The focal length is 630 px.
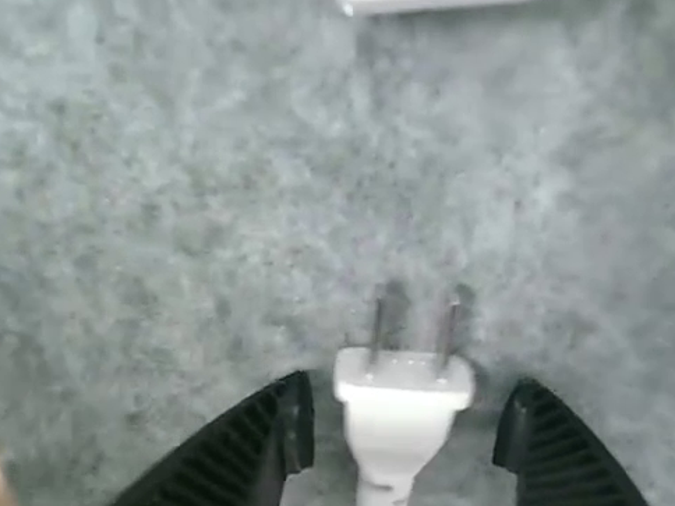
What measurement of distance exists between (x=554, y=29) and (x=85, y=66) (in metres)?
0.073

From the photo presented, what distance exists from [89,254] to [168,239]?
15mm

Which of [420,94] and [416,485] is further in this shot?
[416,485]

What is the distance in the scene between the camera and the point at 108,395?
0.424 feet

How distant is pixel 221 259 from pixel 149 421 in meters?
0.041

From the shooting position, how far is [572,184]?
0.344ft

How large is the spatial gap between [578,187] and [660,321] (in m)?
0.032

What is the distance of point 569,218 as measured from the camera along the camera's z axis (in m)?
0.107

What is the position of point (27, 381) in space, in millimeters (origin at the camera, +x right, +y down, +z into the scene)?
(-62, 26, 129)

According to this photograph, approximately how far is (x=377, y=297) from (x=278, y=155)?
0.104ft

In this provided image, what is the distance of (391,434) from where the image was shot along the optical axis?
11.4cm

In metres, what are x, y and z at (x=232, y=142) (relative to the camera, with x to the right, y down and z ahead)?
(-0.017, -0.018, 0.107)

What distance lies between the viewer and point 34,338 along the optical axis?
0.409ft

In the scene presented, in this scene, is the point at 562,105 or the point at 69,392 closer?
the point at 562,105

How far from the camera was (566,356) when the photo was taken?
4.66 inches

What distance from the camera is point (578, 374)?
0.120m

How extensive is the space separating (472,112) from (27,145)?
2.93 inches

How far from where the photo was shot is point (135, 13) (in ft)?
0.326

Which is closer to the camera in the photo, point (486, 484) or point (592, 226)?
point (592, 226)

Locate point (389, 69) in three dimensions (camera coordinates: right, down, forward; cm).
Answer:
(0.8, -2.9, 10.0)

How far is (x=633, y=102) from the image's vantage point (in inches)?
3.89
